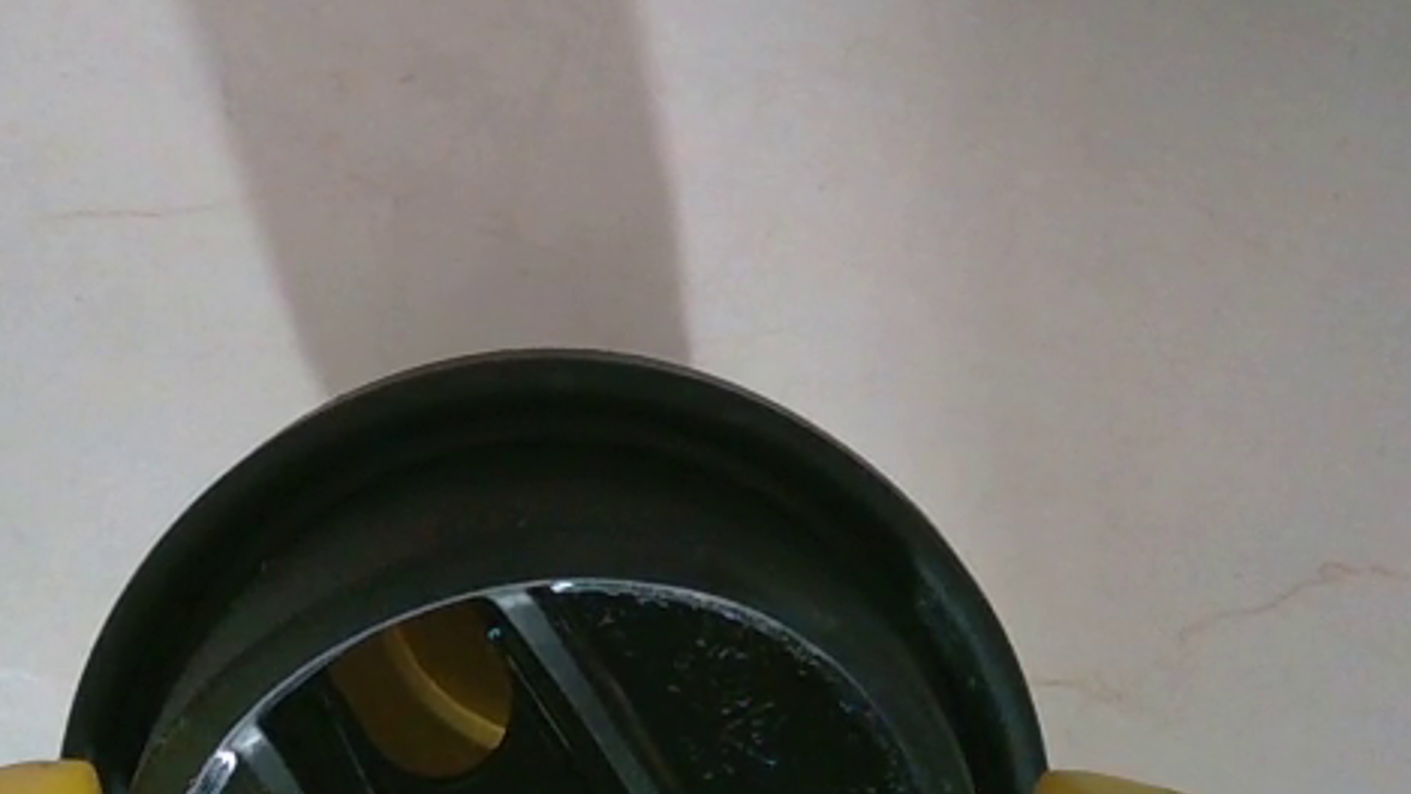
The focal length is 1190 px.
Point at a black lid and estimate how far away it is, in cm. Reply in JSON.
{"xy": [564, 747], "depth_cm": 9.4}
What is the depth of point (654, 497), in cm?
9.3
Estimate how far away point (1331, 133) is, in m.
0.204
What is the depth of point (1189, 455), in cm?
21.0
